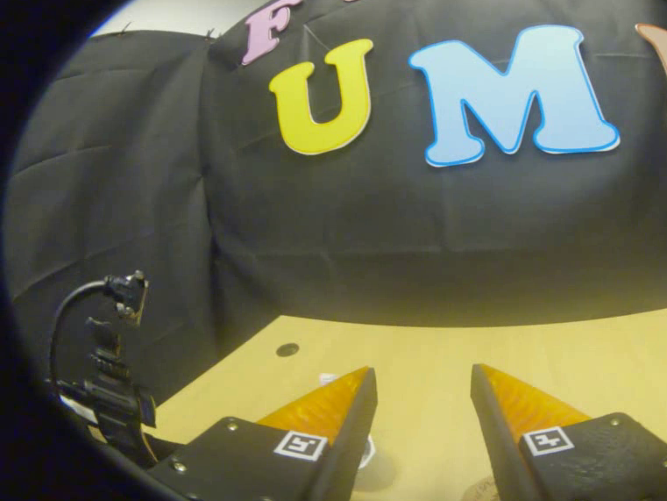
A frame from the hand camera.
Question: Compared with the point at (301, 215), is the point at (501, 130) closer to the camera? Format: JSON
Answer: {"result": true}

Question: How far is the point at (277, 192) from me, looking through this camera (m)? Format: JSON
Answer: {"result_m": 0.768}

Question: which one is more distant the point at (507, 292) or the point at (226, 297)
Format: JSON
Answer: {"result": "point at (226, 297)"}

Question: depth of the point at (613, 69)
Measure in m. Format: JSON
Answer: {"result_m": 0.192}

